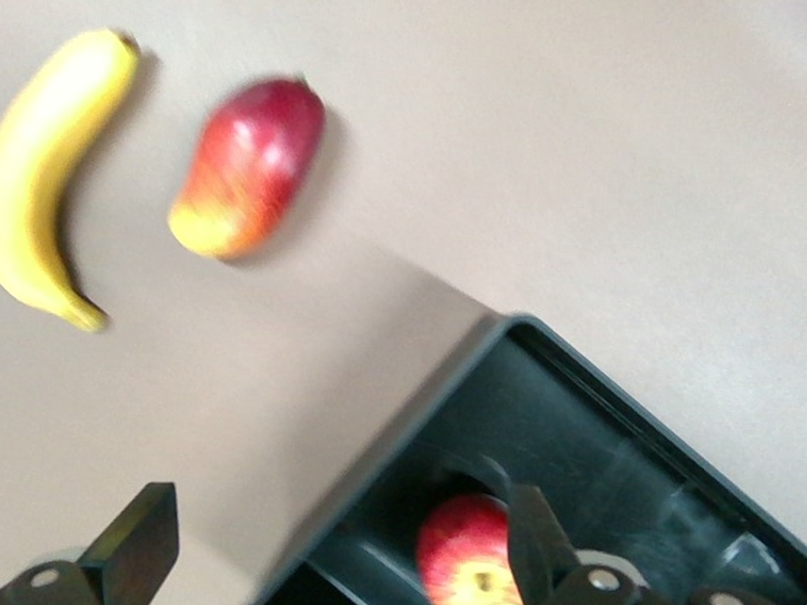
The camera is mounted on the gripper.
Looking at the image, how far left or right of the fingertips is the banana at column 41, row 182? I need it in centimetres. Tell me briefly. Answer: 20.4 centimeters to the left or so.
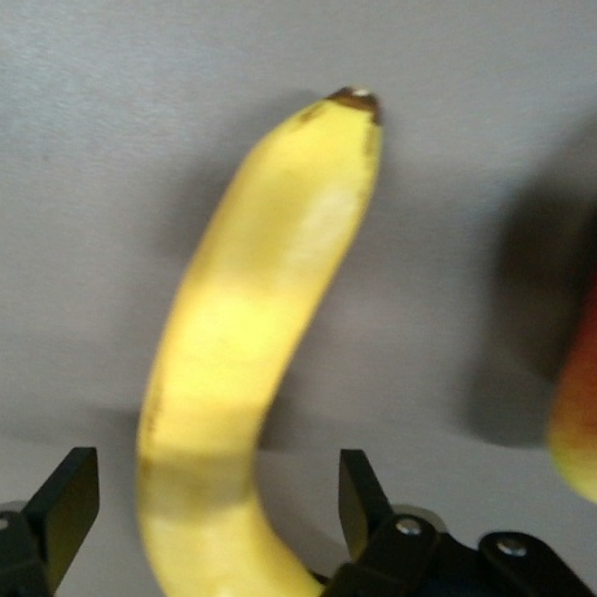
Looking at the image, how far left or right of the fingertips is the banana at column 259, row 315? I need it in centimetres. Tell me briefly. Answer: 1.3 centimeters to the right or so.
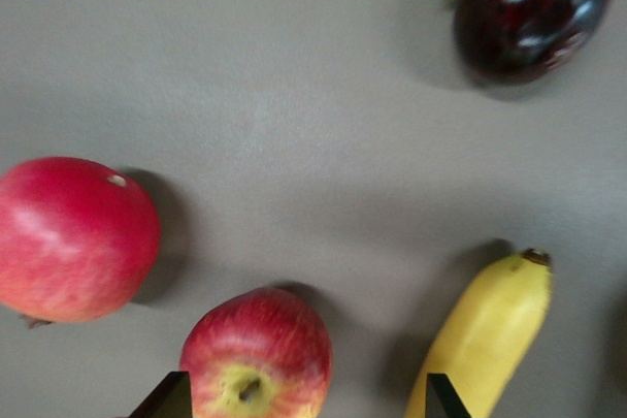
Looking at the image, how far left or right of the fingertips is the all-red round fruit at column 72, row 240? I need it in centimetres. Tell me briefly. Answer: 9.8 centimeters to the left or so.
